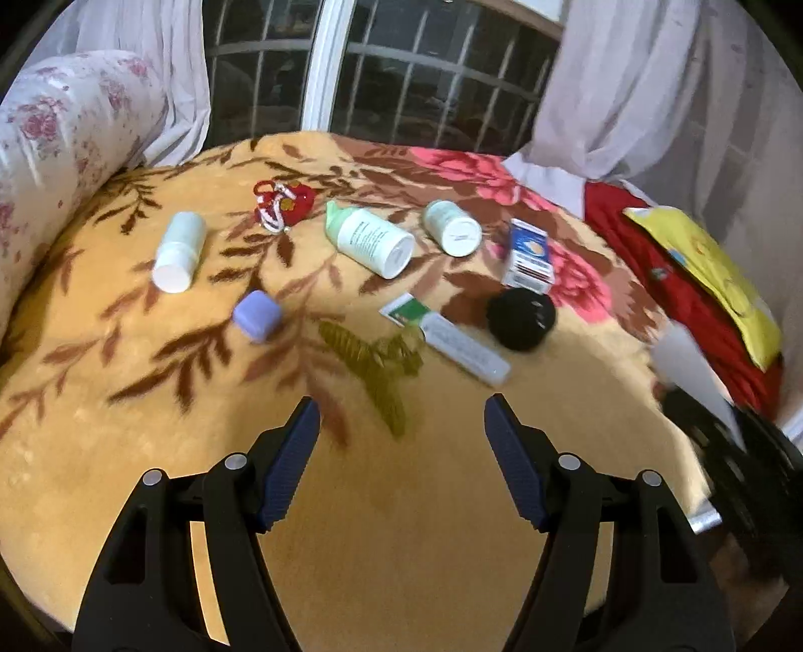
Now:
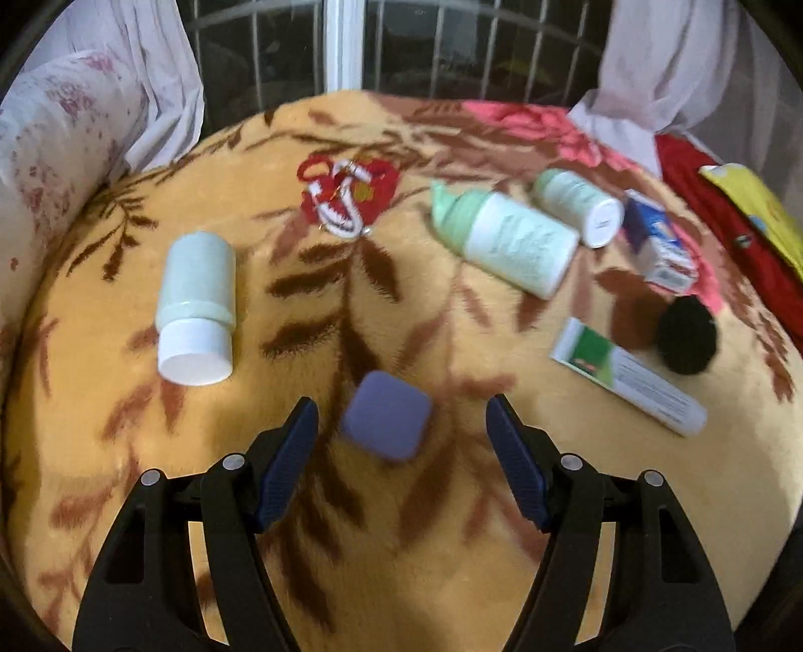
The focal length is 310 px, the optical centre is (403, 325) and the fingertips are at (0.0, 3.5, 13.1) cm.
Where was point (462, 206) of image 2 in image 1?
[340, 216]
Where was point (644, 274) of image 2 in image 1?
[502, 279]
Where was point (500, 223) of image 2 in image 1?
[356, 226]
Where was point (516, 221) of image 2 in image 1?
[365, 225]
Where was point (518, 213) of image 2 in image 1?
[369, 220]
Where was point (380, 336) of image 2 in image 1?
[271, 281]
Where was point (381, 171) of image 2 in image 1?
[303, 193]
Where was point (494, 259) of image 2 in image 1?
[351, 248]
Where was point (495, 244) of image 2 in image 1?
[351, 239]
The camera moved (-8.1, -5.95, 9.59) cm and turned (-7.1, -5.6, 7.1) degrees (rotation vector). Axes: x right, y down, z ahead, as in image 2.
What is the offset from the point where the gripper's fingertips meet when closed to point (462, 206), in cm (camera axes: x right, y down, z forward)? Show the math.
Match in image 1: (340, 216)
Lens distortion: too large to triangulate
Estimated depth ≈ 16.5 cm
Right of the camera ≈ 3.4 cm
Down from the camera ≈ -6.8 cm
Offset = (right, down, depth) - fingertips = (3.4, -6.8, 16.5) - (0.0, 3.5, 13.1) = (3.4, -10.3, 3.4) cm
Between the fingers? no
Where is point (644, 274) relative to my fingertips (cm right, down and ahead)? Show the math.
Match in image 1: (502, 279)
Lens distortion: too large to triangulate
Estimated depth ≈ 20.7 cm
Right of the camera ≈ 21.0 cm
Down from the camera ≈ -4.5 cm
Offset = (right, down, depth) - fingertips = (21.0, -4.5, 20.7) - (0.0, 3.5, 13.1) = (21.0, -8.0, 7.6) cm
Between the fingers? no
